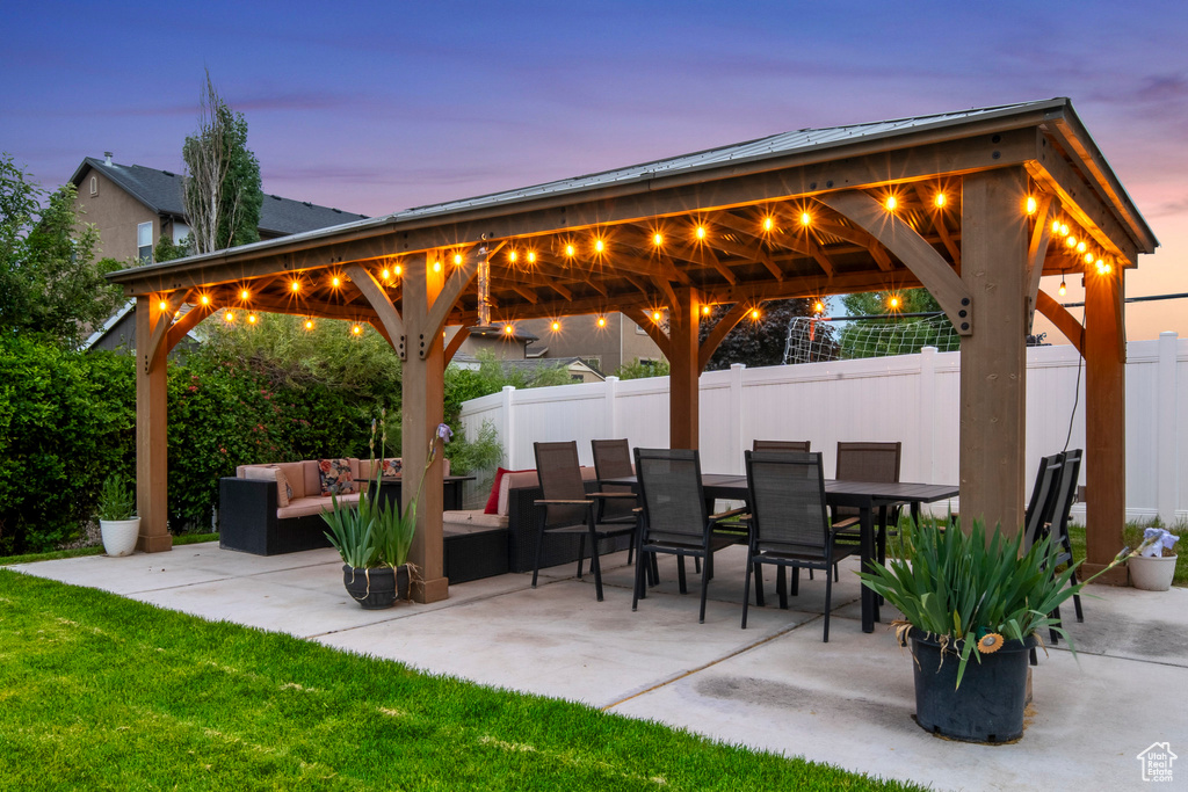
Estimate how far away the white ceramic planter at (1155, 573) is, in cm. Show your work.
Endpoints: (1127, 561), (1176, 561)
Actual size ≈ 34.1 cm
Apparent size = 1176 − 1127 = 49 px
Focal length ≈ 850 px
Depth = focal length × actual size / apparent size = 850 × 34.1 / 49 = 591.5 cm
